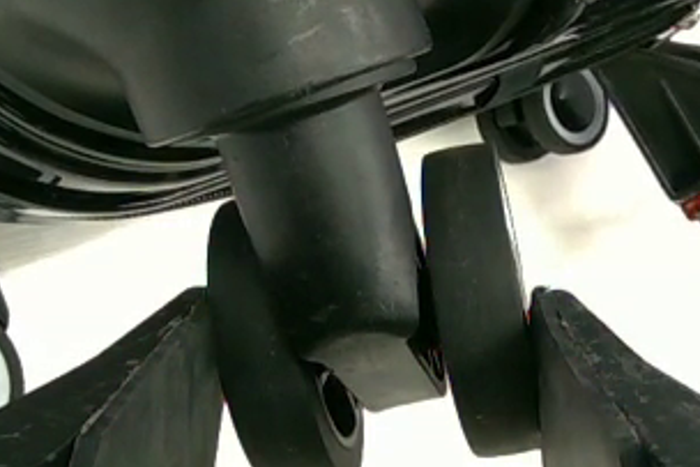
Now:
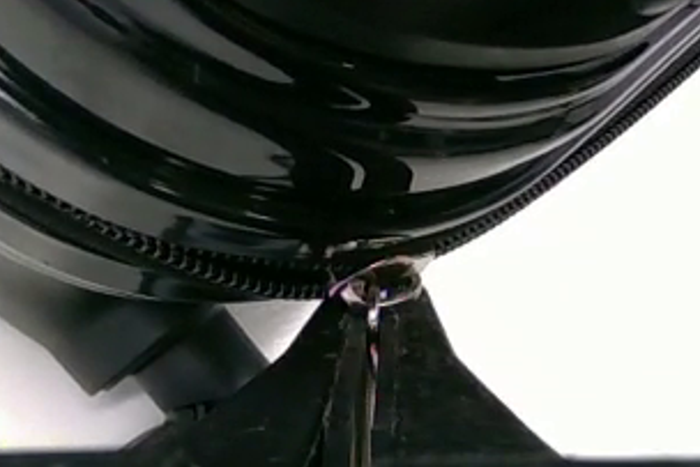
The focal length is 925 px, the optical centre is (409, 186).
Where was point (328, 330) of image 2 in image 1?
on the gripper
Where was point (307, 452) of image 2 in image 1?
on the gripper
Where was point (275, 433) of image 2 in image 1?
on the gripper
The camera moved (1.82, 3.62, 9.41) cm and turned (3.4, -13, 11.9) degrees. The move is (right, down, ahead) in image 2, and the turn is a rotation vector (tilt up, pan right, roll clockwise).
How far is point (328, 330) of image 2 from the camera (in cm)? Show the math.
Same point in image 1: it moves with the camera, so can't triangulate
Estimated depth: about 12.3 cm
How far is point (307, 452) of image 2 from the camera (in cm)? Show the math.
Same point in image 1: it moves with the camera, so can't triangulate
Estimated depth: about 8.2 cm
